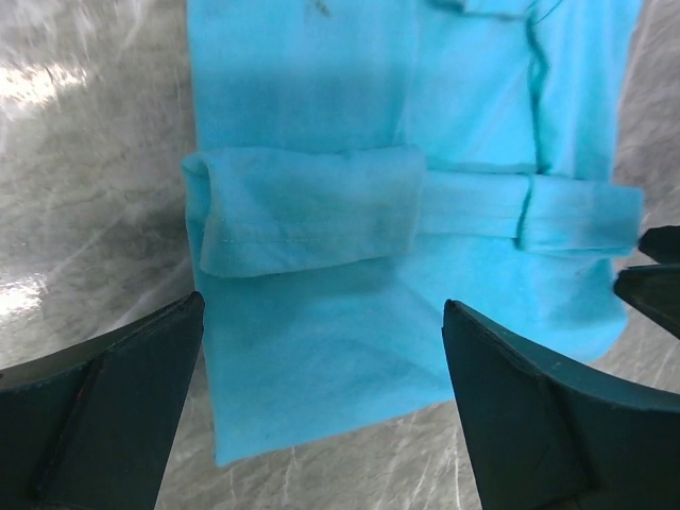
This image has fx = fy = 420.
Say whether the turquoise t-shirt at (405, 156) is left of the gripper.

No.

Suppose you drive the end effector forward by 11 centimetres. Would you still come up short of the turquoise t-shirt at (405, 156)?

No.

